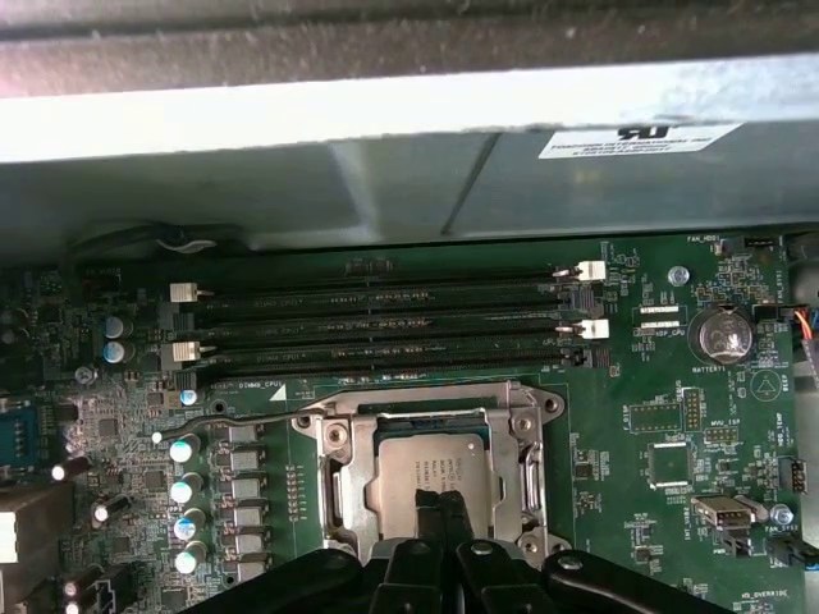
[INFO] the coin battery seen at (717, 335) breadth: 2.4 centimeters
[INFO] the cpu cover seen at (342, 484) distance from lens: 18.5 centimeters
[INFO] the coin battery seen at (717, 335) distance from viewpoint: 18.8 centimeters
